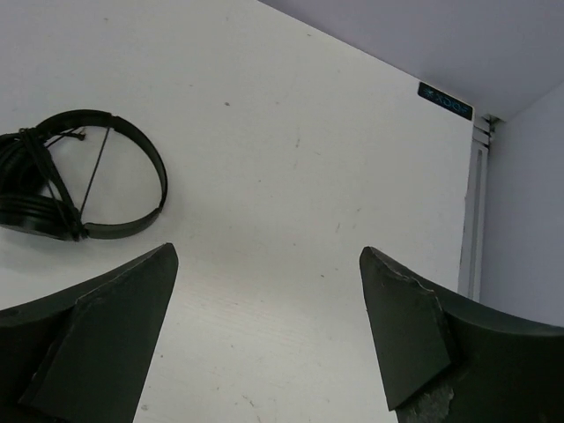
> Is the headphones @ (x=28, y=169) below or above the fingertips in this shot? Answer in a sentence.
In the shot, the headphones @ (x=28, y=169) is above the fingertips.
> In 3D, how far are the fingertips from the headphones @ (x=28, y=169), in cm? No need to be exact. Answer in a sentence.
The distance separating the headphones from the fingertips is 34 centimetres.
